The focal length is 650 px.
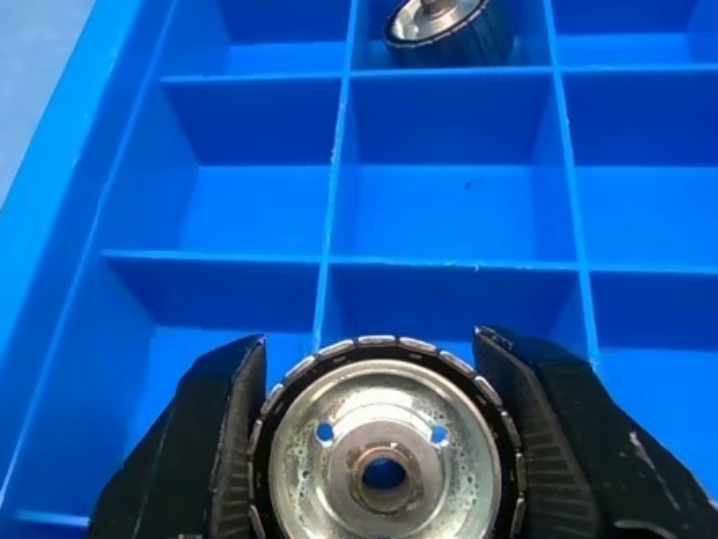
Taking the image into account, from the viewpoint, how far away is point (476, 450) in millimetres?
88

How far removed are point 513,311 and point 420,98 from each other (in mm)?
61

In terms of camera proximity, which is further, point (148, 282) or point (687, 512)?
point (148, 282)

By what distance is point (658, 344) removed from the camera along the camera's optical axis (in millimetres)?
149

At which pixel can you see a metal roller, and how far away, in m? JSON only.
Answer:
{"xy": [381, 477], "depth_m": 0.090}

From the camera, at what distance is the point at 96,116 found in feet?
0.445

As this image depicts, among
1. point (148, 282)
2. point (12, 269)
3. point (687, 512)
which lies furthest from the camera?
point (148, 282)

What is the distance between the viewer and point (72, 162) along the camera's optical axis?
0.417 ft

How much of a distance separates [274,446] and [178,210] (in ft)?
0.339

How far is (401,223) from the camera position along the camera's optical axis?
0.175 metres

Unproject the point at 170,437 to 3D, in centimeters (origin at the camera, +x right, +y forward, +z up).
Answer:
(-2.2, 7.4, -2.0)

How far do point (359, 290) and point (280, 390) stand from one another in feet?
0.159

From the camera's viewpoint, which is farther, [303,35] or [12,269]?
[303,35]

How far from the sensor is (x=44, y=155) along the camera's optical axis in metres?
0.128

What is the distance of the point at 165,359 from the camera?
0.156 m

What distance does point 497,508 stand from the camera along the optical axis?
0.084m

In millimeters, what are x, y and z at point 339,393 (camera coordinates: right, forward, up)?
(-3, 92, -18)

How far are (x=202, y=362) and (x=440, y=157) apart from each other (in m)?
0.110
